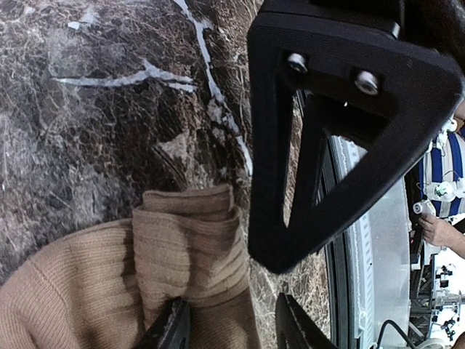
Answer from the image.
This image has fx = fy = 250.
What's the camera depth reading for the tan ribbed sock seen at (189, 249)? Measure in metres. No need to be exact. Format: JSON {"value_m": 0.08}
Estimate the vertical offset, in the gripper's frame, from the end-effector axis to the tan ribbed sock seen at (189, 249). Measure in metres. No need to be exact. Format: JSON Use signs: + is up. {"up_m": 0.03}
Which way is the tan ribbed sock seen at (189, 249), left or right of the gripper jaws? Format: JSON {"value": "left"}
